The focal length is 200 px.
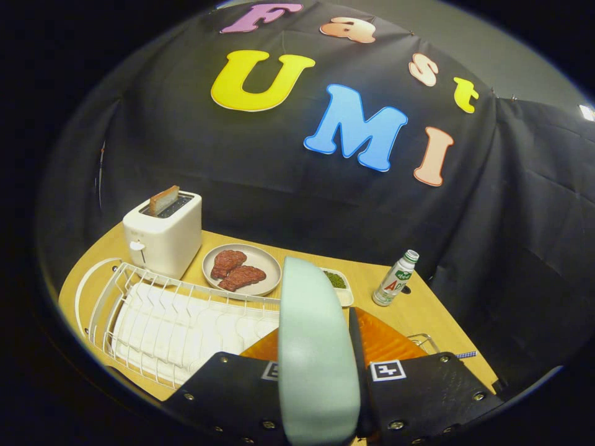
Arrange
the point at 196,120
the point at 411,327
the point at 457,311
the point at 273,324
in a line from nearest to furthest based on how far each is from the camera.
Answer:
the point at 273,324, the point at 411,327, the point at 196,120, the point at 457,311

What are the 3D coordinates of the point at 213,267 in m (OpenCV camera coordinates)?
(-0.215, 0.123, 0.468)

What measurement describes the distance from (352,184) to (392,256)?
456 mm

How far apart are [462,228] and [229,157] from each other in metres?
1.07

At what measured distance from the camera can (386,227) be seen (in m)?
0.80

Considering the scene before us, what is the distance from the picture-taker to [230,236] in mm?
731

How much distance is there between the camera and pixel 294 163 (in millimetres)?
652

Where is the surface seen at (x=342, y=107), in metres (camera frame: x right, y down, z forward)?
(0.130, -0.458, 0.578)

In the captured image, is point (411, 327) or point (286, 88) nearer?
point (411, 327)

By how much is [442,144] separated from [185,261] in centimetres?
105.6

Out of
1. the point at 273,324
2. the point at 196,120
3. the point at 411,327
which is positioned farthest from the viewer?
the point at 196,120

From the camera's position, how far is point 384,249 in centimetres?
85.1

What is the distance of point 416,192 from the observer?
0.75 m

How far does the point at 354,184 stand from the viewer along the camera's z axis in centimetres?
71.1

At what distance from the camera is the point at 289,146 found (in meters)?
0.62

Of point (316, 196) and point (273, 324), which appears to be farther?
point (316, 196)

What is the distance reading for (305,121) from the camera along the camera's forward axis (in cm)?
59.2

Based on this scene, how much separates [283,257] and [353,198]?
0.36 metres

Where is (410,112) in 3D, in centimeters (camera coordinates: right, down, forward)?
(41.6, -51.9, 59.8)

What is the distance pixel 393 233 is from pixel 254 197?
0.61 metres

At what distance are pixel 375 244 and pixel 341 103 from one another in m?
0.68

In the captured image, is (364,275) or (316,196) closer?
(364,275)

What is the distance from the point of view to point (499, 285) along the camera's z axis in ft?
1.60
